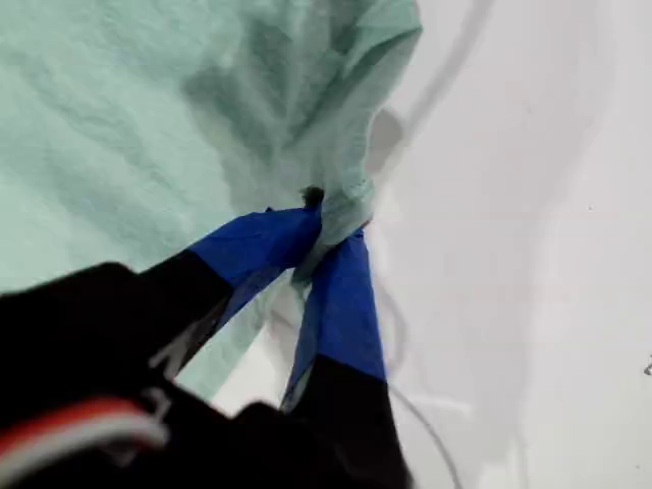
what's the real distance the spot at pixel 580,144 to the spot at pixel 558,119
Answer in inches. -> 0.5 in
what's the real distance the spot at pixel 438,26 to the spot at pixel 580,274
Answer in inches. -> 4.8 in
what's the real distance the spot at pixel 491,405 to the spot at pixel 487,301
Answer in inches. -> 2.5 in
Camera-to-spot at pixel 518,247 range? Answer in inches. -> 8.7 in
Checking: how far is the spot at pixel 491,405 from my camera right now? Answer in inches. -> 10.3 in
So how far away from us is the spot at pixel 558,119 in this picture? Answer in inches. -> 7.8 in
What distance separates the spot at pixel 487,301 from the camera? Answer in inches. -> 9.3 in
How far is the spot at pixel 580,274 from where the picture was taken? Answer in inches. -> 8.7 in
